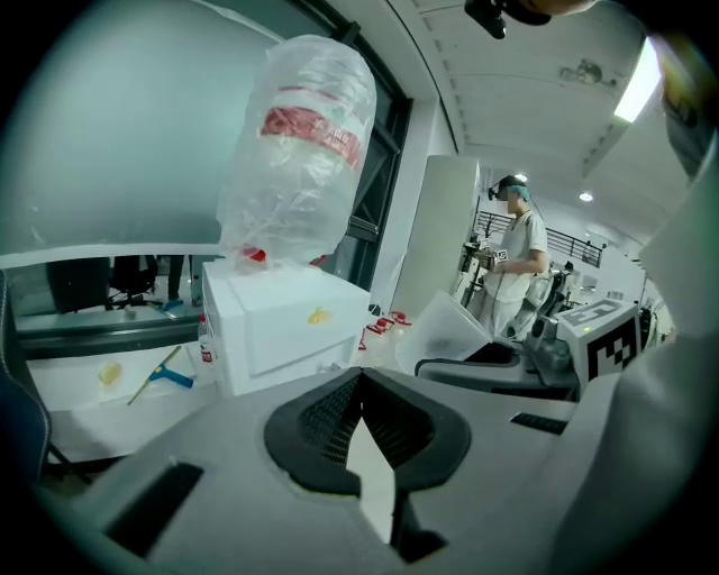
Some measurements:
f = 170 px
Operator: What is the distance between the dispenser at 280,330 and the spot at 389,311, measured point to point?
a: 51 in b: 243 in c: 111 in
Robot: a
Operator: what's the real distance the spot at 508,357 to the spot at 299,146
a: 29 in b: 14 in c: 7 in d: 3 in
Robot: b
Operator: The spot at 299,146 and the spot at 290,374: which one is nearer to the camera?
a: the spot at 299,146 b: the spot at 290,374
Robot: a
